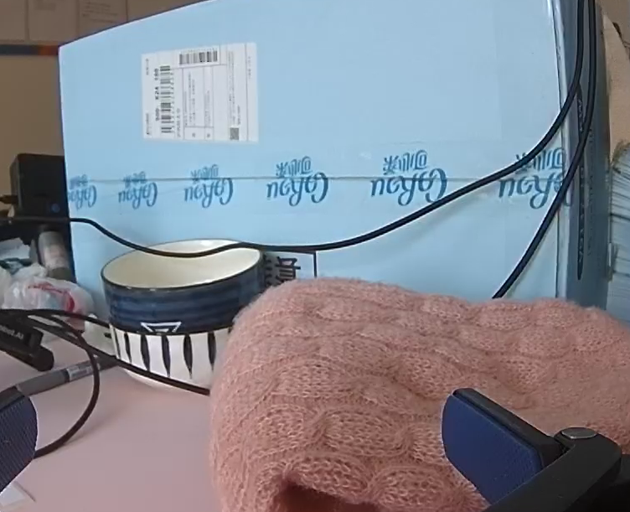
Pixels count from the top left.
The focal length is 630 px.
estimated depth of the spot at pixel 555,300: 29.7 centimeters
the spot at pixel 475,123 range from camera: 34.7 centimeters
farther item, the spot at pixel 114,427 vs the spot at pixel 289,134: the spot at pixel 289,134
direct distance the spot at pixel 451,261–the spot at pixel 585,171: 10.2 centimeters
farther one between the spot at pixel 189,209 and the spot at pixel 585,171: the spot at pixel 189,209
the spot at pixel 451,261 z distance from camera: 37.1 centimeters
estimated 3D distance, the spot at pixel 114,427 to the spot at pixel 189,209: 20.2 centimeters
